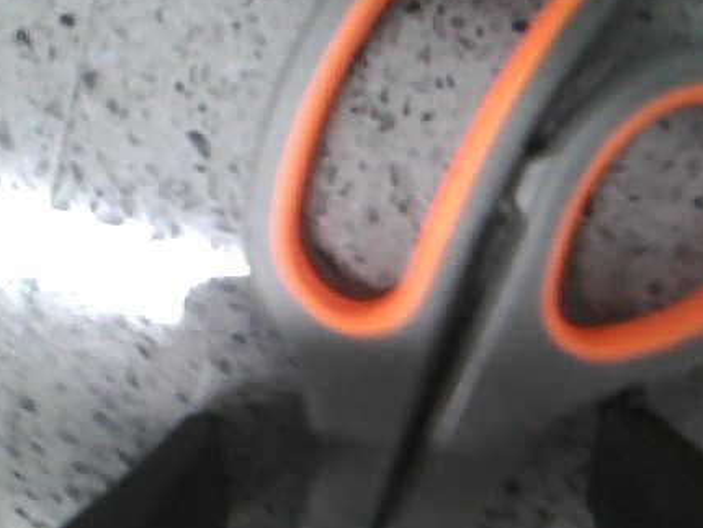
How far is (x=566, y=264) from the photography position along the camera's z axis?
11.8 centimetres

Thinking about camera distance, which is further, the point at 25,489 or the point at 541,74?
the point at 25,489

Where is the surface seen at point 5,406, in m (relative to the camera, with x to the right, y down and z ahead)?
(-0.052, 0.021, 0.127)

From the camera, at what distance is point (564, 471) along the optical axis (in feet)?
0.413

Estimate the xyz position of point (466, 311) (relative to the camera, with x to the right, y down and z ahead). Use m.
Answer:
(0.016, 0.007, 0.113)

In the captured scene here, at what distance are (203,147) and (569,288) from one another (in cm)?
5.8

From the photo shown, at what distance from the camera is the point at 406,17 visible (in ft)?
0.374

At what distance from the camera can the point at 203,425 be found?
110 mm

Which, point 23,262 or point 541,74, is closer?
point 541,74

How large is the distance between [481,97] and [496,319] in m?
0.033

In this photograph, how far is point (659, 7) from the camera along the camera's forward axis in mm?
112

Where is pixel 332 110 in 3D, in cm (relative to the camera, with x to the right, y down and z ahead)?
(-0.3, -2.3, 11.7)

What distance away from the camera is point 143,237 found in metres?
0.122

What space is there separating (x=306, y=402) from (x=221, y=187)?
3.5 centimetres

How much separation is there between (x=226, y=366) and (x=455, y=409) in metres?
0.036

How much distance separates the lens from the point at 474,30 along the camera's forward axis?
11.4cm

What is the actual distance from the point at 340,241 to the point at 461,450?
36 millimetres

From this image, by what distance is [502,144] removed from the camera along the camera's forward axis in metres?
0.105

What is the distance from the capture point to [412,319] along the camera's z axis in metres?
0.111
